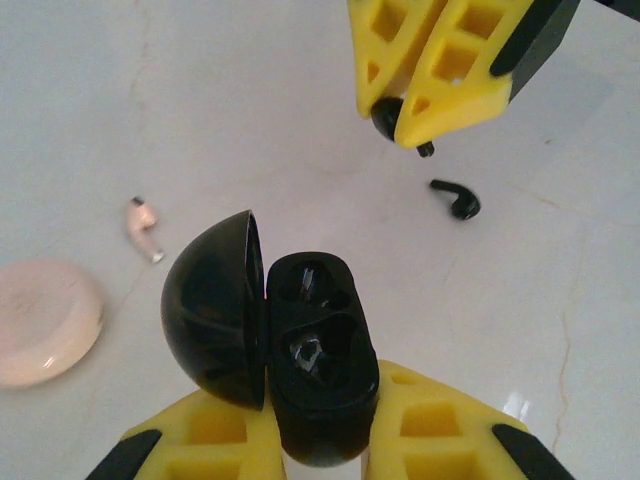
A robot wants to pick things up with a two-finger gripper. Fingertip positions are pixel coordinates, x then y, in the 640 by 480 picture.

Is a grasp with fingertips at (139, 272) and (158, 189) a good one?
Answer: Yes

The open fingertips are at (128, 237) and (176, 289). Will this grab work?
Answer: No

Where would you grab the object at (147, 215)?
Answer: [[122, 202], [170, 247]]

